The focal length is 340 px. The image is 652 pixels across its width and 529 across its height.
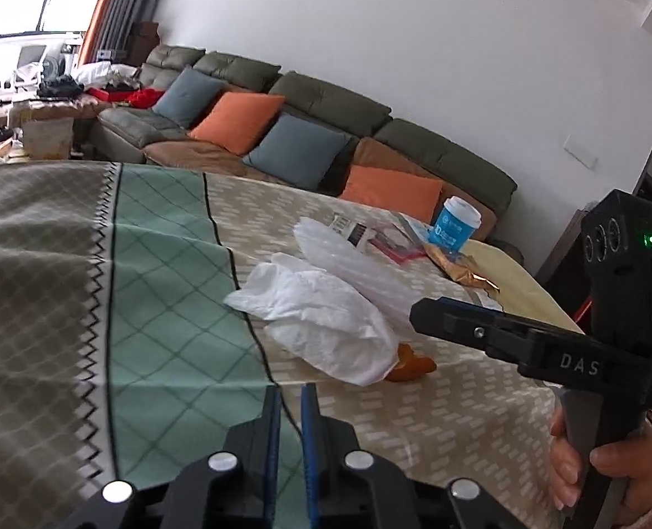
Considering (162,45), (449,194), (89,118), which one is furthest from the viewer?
(162,45)

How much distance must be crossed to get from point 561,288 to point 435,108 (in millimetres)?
1037

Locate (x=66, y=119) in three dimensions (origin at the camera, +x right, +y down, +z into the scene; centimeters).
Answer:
(-74.2, -46.6, 73.1)

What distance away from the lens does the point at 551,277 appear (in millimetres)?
1298

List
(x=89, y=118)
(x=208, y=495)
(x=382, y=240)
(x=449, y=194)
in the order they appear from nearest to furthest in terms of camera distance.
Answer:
1. (x=208, y=495)
2. (x=382, y=240)
3. (x=449, y=194)
4. (x=89, y=118)

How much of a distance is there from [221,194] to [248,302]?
152 millimetres

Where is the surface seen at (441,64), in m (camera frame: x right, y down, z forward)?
(0.605, -1.040, 1.472)

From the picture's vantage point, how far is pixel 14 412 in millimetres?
83

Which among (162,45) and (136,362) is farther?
(162,45)

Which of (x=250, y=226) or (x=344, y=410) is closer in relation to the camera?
(x=344, y=410)

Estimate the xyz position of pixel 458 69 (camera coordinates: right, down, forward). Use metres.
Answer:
(0.682, -0.999, 1.440)

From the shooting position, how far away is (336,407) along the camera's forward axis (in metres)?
0.168

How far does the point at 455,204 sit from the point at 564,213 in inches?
53.20

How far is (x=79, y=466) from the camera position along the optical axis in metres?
0.084

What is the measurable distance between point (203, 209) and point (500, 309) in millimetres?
361

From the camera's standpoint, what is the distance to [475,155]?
1.430 metres

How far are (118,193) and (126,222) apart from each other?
0.143 ft

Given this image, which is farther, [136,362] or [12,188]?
[12,188]

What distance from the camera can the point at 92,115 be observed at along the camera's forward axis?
5.342 feet

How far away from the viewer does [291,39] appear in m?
1.850

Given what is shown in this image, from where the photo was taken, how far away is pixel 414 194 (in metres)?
1.341

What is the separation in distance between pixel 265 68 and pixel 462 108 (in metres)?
1.153

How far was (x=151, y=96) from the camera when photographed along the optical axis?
1.894 metres
